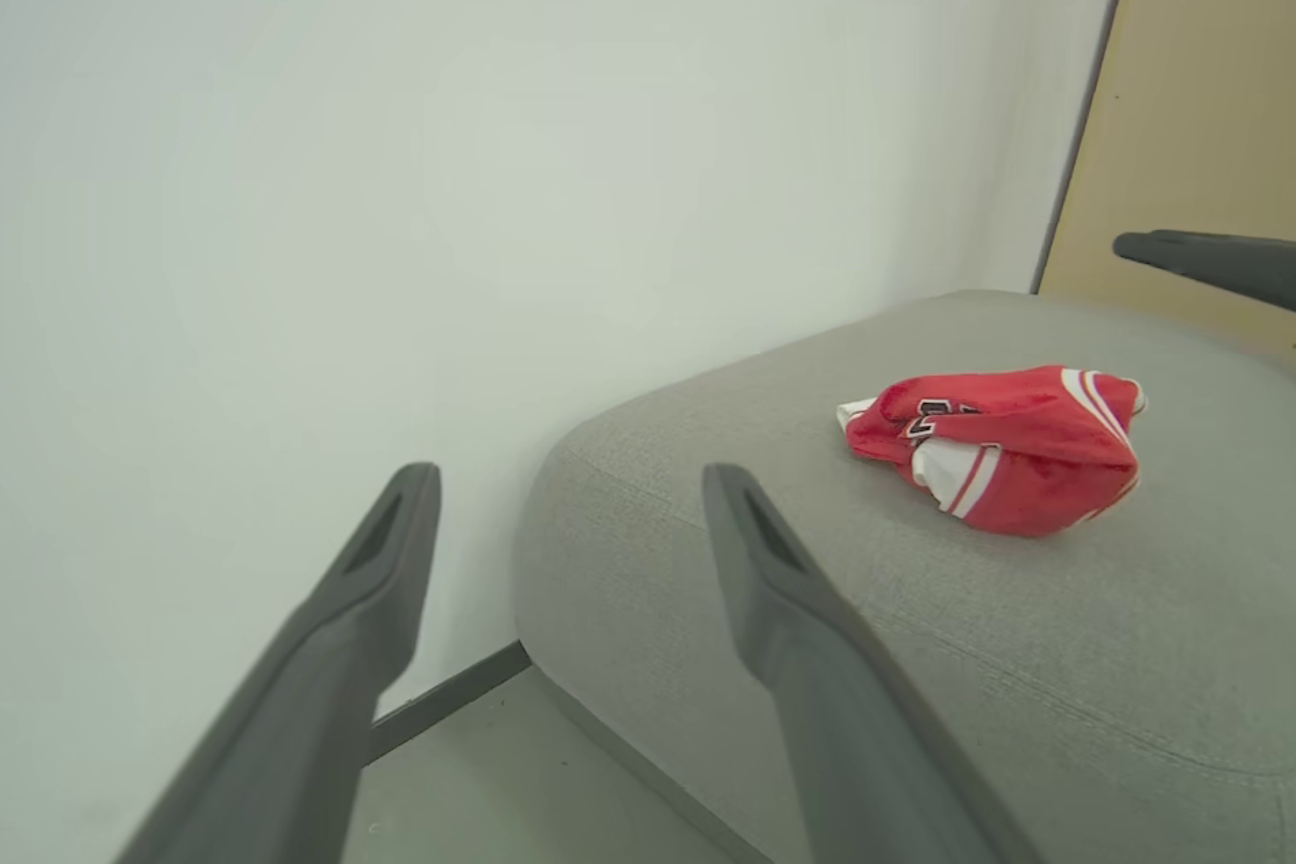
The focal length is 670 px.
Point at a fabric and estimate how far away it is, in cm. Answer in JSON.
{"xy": [1005, 440], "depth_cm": 38.8}
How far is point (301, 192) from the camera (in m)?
0.421
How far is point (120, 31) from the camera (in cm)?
33.1
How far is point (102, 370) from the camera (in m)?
0.379
